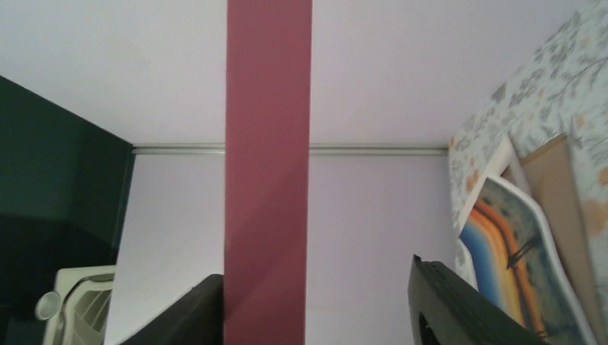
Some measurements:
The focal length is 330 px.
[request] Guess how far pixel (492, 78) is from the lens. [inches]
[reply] 22.9
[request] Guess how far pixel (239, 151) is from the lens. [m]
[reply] 0.076
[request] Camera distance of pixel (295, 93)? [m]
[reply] 0.076
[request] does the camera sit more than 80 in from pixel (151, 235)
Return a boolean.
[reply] False
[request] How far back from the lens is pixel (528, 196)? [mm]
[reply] 479
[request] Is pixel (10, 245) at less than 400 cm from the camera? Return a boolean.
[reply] True
